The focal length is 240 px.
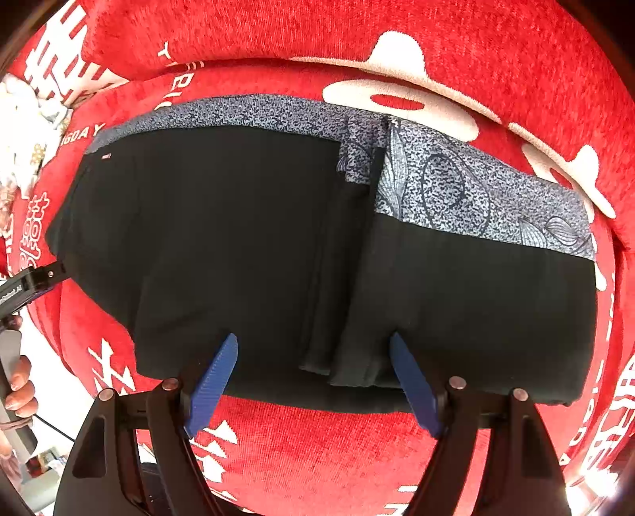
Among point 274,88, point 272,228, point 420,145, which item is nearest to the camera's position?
point 420,145

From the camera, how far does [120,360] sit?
166 millimetres

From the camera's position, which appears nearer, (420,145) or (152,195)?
(420,145)

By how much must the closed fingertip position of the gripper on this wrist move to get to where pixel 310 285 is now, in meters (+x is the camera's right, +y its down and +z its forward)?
(-0.001, -0.028, 0.000)

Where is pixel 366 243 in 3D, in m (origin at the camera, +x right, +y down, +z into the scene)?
(0.025, -0.012, 0.108)

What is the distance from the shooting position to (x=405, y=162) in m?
0.103

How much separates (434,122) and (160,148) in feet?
0.730

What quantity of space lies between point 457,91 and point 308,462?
0.299m

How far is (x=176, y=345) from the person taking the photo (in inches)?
5.14

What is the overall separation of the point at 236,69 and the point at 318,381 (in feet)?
0.959

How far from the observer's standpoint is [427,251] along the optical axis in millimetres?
110

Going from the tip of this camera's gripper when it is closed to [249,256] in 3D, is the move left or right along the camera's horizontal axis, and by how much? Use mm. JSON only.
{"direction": "left", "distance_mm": 36}

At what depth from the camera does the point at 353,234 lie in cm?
12.1

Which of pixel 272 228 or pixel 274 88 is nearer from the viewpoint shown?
pixel 272 228

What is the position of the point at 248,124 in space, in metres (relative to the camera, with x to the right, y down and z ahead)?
(-0.043, -0.099, 0.142)

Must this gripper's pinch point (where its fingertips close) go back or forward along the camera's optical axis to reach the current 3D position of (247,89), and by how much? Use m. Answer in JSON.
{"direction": "forward", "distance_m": 0.053}

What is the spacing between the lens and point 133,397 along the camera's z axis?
6.4cm

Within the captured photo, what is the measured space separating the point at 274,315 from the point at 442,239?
0.098 metres

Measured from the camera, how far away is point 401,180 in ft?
0.343

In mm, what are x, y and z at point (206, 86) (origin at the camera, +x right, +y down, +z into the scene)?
(-113, -197, 190)

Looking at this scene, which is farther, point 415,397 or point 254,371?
point 254,371

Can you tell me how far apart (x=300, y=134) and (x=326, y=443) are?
0.684 feet

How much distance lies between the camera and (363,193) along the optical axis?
11.8 cm

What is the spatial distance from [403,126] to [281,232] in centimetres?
8.7

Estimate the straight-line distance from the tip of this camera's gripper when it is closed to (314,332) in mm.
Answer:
10

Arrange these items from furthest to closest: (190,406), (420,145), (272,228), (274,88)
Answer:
(274,88) → (272,228) → (420,145) → (190,406)

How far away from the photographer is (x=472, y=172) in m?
0.107
